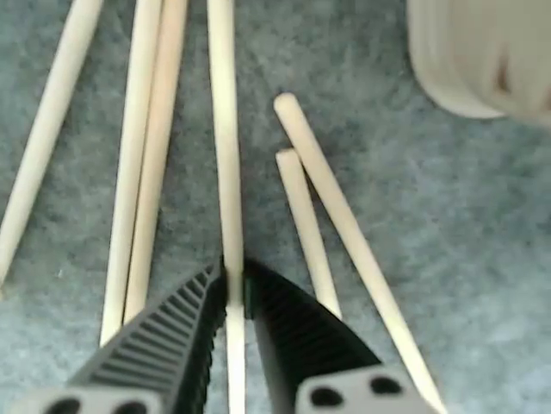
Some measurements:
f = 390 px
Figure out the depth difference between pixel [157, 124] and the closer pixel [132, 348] about 26 millimetres
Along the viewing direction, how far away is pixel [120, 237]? about 127 millimetres
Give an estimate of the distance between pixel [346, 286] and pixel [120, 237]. about 76 millimetres
